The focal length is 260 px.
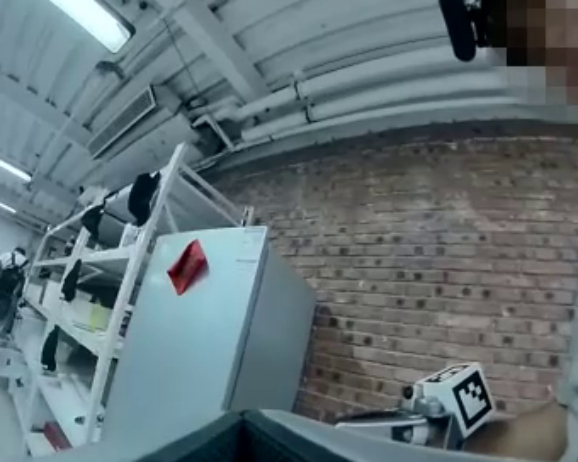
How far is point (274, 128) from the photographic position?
1.647 metres

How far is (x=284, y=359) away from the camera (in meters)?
0.840

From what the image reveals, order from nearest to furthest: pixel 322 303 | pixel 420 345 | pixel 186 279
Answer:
1. pixel 186 279
2. pixel 420 345
3. pixel 322 303

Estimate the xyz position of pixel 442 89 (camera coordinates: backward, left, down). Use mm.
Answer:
(-1209, -783, -738)

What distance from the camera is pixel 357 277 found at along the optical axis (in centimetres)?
118.9

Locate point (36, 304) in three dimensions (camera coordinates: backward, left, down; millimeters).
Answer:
(-1518, 2185, 539)

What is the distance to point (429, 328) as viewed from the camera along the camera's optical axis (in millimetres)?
945

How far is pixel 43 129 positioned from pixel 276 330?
3.618 metres

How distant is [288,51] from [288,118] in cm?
48.2

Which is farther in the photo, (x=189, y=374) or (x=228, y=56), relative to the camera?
(x=228, y=56)

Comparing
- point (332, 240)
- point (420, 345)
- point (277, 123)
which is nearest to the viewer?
point (420, 345)

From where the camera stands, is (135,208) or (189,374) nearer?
(189,374)

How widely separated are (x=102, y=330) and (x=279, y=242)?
1.148 metres

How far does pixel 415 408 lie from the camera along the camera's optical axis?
0.248 metres

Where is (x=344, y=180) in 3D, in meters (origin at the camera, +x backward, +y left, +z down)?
(-1.519, -0.318, -0.292)

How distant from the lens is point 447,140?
1.353 metres

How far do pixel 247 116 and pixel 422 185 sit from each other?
3.582 feet

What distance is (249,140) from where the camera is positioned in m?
1.755

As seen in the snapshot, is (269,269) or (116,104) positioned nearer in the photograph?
(269,269)

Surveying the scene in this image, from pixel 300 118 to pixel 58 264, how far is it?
6.745ft

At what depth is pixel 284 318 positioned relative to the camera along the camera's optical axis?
2.754 ft

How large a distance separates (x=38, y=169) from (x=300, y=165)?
3983 mm

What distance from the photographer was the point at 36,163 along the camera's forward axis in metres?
2.865
